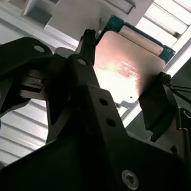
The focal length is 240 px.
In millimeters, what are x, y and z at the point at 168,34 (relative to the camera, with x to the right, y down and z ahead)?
(109, -91, 338)

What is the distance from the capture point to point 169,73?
0.377 meters

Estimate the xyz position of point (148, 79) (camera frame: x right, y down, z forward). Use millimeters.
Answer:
(34, -10, 147)

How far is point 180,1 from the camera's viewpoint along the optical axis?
1.016ft

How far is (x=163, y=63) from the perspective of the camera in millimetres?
140

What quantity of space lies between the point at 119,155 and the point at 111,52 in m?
0.080

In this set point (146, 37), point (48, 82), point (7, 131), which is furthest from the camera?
point (7, 131)

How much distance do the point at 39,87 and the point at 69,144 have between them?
0.041 metres

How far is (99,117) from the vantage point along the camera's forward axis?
3.06 inches

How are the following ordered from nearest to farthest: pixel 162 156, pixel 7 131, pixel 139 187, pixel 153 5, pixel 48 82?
pixel 139 187
pixel 162 156
pixel 48 82
pixel 153 5
pixel 7 131

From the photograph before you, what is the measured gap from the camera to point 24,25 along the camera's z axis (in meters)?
0.345

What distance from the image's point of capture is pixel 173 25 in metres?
0.329

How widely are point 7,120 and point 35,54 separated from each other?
0.399 metres

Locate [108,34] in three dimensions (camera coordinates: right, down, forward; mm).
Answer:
(7, -35, 131)

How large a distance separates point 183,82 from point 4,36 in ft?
4.027

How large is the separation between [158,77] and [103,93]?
6.6cm

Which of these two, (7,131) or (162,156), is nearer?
(162,156)

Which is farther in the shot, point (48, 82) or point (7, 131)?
point (7, 131)

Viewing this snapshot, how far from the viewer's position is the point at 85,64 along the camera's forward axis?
0.367ft

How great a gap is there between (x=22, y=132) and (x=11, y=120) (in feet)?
0.116

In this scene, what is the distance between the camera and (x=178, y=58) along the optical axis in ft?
1.180

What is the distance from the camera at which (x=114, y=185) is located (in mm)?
60

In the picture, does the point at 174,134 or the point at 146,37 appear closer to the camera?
the point at 174,134
